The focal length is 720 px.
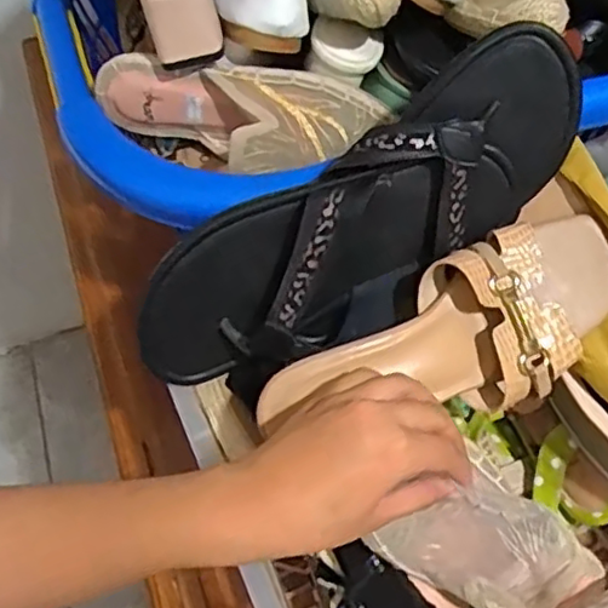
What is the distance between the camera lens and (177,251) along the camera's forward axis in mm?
462

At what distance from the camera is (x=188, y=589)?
580 mm

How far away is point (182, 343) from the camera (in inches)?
19.14

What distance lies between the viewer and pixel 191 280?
1.543 ft

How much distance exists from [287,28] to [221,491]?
0.308m

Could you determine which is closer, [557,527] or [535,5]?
[557,527]

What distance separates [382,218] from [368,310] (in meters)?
0.068

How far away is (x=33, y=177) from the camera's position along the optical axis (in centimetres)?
134.3

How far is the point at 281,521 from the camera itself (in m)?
0.351

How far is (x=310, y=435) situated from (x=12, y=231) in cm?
122.4

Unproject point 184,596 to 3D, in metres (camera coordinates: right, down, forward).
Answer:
(-0.087, 0.215, 0.578)

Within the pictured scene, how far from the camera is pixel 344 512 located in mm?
351

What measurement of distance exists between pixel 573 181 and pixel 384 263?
0.448ft

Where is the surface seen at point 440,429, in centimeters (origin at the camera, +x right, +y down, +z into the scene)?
(7.1, 6.4, 37.9)

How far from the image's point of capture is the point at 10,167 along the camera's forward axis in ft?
4.334

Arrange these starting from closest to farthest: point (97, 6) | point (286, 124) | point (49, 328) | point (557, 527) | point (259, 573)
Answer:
1. point (557, 527)
2. point (259, 573)
3. point (286, 124)
4. point (97, 6)
5. point (49, 328)

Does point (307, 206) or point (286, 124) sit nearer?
point (307, 206)

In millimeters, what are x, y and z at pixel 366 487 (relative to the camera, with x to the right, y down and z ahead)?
(30, 85, 350)

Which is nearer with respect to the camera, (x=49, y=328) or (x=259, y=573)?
(x=259, y=573)

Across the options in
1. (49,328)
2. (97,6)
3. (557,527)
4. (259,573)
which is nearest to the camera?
(557,527)

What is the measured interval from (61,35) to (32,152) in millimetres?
740

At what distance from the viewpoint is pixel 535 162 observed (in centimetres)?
45.6

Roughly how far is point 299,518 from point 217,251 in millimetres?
182
